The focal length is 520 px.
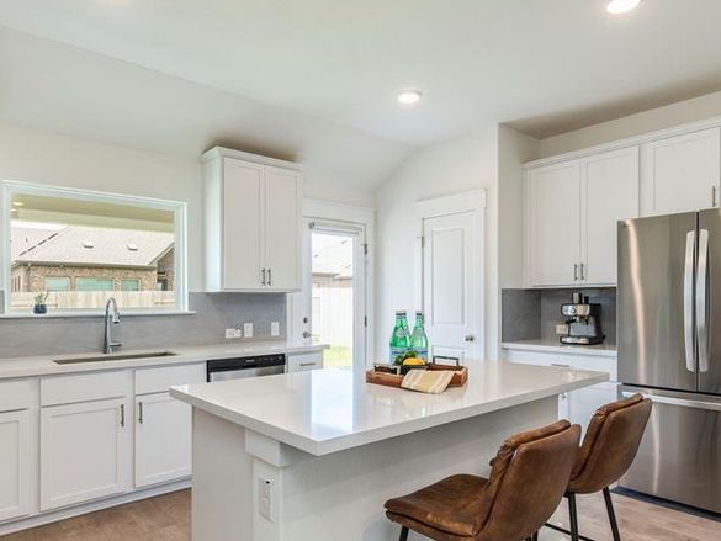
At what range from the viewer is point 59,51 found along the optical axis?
3108 millimetres

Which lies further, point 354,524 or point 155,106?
point 155,106

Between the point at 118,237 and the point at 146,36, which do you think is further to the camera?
the point at 118,237

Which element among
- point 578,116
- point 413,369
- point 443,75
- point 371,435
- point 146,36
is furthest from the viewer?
point 578,116

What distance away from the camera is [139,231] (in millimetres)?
4060

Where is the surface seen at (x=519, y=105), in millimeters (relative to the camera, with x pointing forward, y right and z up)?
(4052, 1202, 1237)

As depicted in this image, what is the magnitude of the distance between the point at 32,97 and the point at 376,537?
3278 millimetres

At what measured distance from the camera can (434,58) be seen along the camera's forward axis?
3291 mm

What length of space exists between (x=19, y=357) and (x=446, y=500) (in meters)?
3.01

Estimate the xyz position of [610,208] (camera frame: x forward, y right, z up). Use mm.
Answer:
(4015, 1894, 456)

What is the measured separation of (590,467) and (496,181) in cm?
290

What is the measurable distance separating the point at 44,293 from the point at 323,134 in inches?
97.7

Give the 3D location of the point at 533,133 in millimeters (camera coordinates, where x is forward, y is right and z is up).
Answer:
(4732, 1528, 1199)

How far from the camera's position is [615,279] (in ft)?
13.0

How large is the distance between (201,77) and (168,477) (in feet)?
8.67

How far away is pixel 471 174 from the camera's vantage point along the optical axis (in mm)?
4618

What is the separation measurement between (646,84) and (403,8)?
6.56 ft

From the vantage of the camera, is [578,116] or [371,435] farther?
[578,116]

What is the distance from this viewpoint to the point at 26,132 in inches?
138

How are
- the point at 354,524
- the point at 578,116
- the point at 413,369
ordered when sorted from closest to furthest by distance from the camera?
the point at 354,524 → the point at 413,369 → the point at 578,116

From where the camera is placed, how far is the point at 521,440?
147 cm

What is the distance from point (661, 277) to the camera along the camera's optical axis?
325 cm

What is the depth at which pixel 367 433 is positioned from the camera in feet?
4.77
